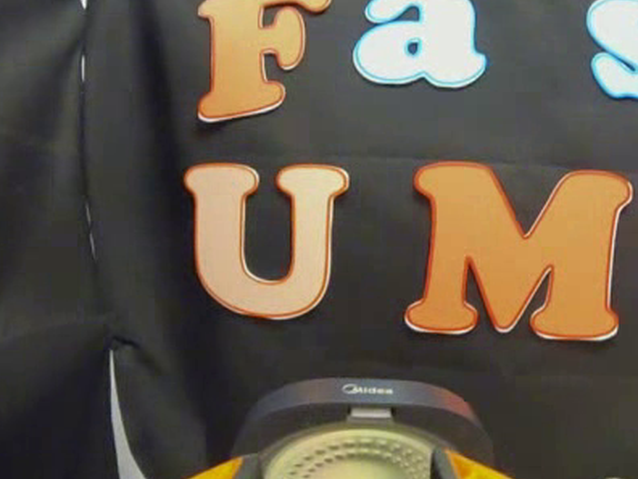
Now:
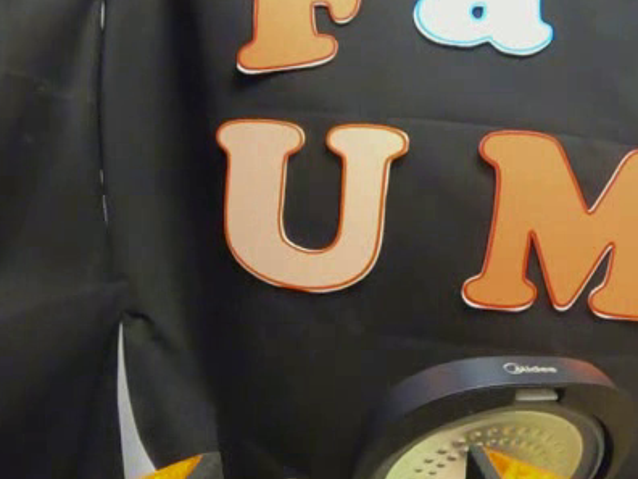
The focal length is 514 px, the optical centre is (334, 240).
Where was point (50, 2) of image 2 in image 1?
[31, 63]
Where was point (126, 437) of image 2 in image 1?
[120, 450]
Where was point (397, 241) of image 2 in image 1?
[344, 271]
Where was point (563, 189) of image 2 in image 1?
[497, 216]
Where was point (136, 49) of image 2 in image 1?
[114, 100]
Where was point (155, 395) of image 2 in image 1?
[143, 412]
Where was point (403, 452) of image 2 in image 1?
[269, 456]
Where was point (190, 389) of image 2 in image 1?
[178, 407]
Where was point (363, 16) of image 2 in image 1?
[307, 61]
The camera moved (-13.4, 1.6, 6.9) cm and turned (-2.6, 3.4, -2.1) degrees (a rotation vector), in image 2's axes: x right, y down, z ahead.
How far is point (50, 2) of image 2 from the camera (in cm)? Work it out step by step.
Match in image 1: (31, 63)
Lens distortion: too large to triangulate
Estimated depth ≈ 71.1 cm
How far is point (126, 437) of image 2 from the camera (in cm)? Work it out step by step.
Match in image 1: (120, 450)
Lens distortion: too large to triangulate
Estimated depth ≈ 95.4 cm
